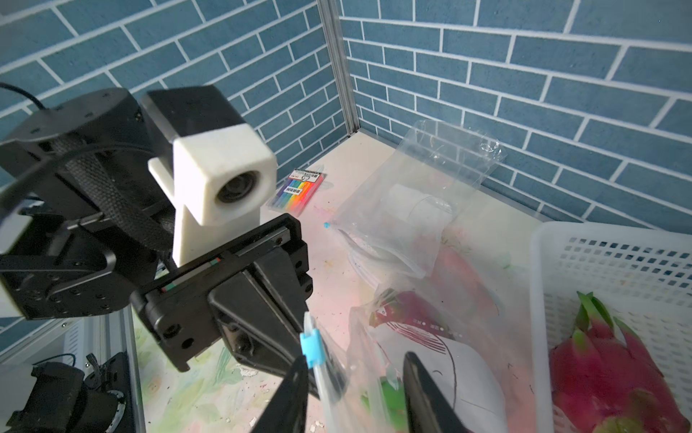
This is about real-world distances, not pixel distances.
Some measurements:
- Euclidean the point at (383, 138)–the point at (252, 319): 0.684 meters
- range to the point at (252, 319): 0.120 meters
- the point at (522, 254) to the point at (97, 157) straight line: 0.531 meters
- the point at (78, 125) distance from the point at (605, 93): 0.510 meters
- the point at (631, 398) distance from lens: 0.216 meters
